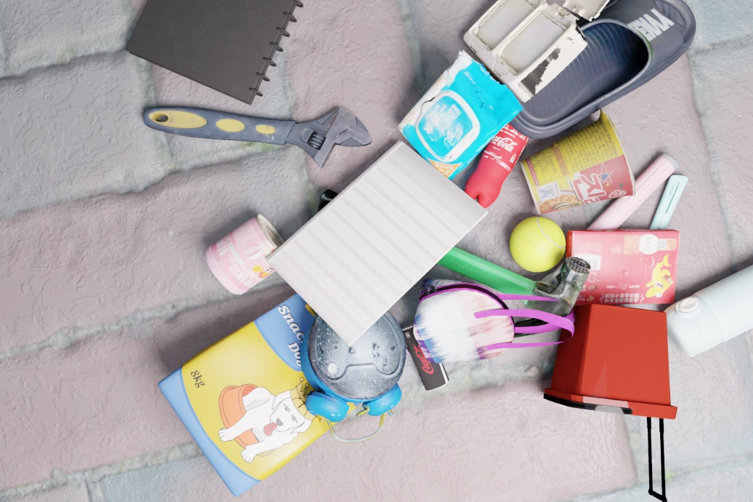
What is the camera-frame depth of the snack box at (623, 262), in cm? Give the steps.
Edge pixels: (566, 255), (678, 255)
Actual span across the view ≈ 13.3 cm
Span in the image = 678 − 566 = 112 px
Focal length ≈ 640 px
Depth = focal length × actual span ÷ span in the image = 640 × 13.3 ÷ 112 = 76.0 cm
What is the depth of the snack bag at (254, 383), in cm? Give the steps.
Edge pixels: (172, 408), (314, 312)
Actual span across the view ≈ 19.8 cm
Span in the image = √((314 − 172)² + (408 − 312)²) = 171 px
Depth = focal length × actual span ÷ span in the image = 640 × 19.8 ÷ 171 = 74.1 cm
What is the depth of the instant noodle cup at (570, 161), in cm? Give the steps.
Edge pixels: (527, 184), (623, 149)
Actual span across the view ≈ 11.9 cm
Span in the image = √((623 − 527)² + (184 − 149)²) = 102 px
Depth = focal length × actual span ÷ span in the image = 640 × 11.9 ÷ 102 = 74.7 cm
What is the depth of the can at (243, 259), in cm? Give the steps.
Edge pixels: (214, 277), (279, 233)
Actual span across the view ≈ 9.1 cm
Span in the image = √((279 − 214)² + (277 − 233)²) = 78 px
Depth = focal length × actual span ÷ span in the image = 640 × 9.1 ÷ 78 = 74.7 cm
